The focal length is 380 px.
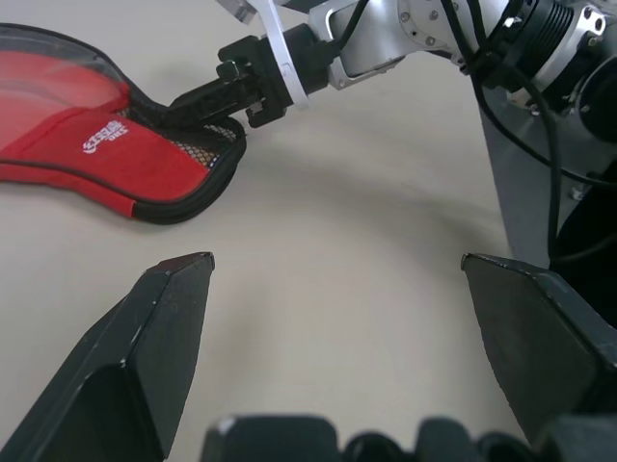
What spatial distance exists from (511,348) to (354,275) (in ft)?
0.56

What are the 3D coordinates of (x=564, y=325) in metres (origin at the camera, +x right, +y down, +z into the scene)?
(0.043, 0.016, 0.065)

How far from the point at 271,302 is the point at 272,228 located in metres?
0.06

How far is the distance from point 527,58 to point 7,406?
34.0 centimetres

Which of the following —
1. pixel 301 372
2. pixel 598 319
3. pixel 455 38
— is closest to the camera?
pixel 598 319

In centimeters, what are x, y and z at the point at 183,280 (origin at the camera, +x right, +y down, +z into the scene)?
(-2.7, 1.0, 7.9)

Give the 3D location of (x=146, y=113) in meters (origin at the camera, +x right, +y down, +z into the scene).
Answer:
(-0.142, -0.103, 0.321)

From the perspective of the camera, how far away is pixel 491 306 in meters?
0.09

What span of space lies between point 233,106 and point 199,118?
33mm

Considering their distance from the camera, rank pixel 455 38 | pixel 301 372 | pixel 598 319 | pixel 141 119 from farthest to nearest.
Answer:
pixel 141 119 > pixel 455 38 > pixel 301 372 > pixel 598 319

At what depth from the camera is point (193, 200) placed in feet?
0.85

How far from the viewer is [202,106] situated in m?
0.29

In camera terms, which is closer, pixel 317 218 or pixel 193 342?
pixel 193 342

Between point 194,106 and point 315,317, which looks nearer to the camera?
point 315,317

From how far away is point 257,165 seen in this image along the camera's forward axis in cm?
31.1

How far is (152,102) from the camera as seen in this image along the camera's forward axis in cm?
32.3

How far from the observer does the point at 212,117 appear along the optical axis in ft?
0.99

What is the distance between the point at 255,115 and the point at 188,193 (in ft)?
0.28

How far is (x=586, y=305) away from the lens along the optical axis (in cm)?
6.8

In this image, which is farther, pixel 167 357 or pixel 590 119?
pixel 590 119

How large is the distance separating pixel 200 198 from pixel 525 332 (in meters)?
0.23

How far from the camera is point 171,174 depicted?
0.27 metres

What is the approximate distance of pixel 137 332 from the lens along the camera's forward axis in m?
0.06
